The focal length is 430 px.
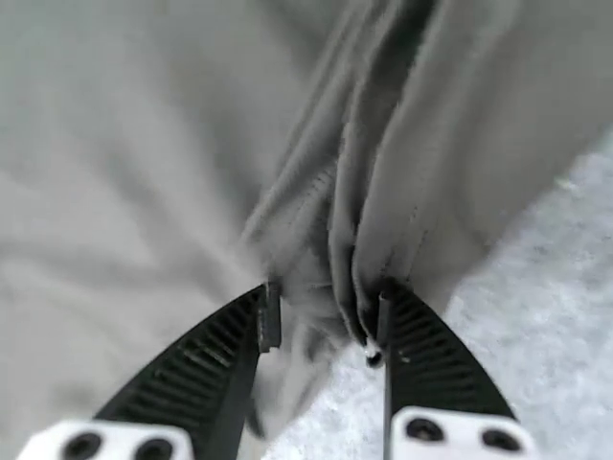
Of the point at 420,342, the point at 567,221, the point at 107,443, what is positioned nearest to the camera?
the point at 107,443

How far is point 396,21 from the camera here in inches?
4.28

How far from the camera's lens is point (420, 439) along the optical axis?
7.9cm

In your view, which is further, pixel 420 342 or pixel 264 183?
pixel 264 183

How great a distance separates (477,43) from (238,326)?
0.097 metres

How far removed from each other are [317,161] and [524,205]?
6.3cm

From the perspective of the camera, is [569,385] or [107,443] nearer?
[107,443]

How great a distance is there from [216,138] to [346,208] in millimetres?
43

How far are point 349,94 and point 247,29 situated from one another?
1.22 inches

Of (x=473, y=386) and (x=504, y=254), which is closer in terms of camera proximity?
(x=473, y=386)

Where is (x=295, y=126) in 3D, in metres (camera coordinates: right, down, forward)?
(0.000, -0.028, 0.122)

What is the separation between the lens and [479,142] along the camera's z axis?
12.3 centimetres

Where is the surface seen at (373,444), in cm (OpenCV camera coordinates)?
(3.0, 8.4, 16.8)

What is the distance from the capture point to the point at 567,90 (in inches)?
4.59

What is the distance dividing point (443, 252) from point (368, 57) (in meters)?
0.064

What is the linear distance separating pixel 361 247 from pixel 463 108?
0.048m

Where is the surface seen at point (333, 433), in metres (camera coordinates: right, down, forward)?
(0.015, 0.079, 0.166)

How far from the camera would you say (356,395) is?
6.20 inches

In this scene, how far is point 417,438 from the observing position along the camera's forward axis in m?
0.079

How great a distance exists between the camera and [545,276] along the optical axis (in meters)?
0.138

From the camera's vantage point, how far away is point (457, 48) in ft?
0.368

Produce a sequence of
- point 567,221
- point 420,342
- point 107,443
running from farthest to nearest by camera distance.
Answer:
point 567,221 → point 420,342 → point 107,443

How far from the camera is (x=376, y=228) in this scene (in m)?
0.131
